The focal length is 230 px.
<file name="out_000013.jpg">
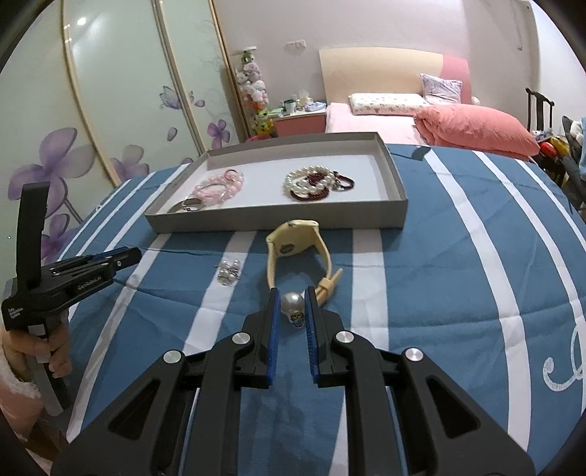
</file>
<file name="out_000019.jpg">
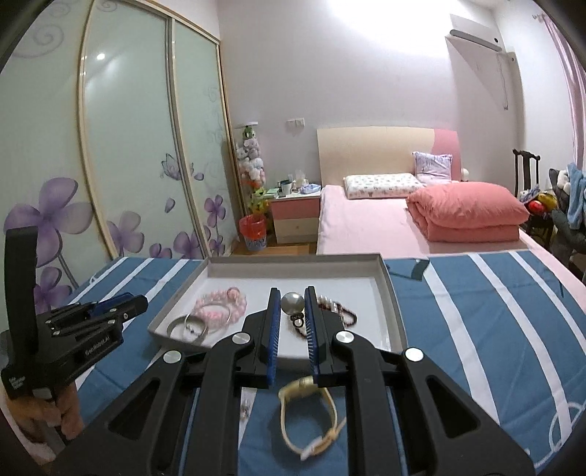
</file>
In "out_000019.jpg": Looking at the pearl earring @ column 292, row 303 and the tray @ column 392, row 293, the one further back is the tray.
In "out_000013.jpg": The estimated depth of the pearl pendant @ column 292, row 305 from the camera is 11.8 cm.
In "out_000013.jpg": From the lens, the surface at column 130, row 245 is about 28.4 cm away.
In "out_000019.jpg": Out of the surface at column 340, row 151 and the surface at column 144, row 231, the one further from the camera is the surface at column 340, row 151.
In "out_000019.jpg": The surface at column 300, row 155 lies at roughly 211.1 cm from the camera.
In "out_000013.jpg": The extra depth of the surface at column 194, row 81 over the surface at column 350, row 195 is 103.1 cm.
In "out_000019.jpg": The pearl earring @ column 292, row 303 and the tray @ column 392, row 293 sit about 21.3 cm from each other.
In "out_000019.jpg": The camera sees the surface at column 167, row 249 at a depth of 129.1 cm.
